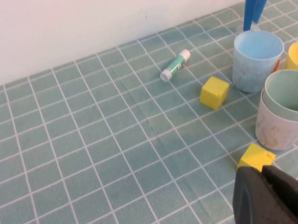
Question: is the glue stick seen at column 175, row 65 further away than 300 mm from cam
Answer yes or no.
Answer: yes

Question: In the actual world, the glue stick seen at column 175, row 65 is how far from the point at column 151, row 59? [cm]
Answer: About 6.7 cm apart.

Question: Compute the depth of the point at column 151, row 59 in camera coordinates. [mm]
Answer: About 592 mm from the camera.

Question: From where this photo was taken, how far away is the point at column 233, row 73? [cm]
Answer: That's 51.1 cm.

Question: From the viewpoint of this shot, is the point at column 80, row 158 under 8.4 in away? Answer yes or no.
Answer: no

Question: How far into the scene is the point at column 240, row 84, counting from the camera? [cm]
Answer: It's 51.1 cm away.

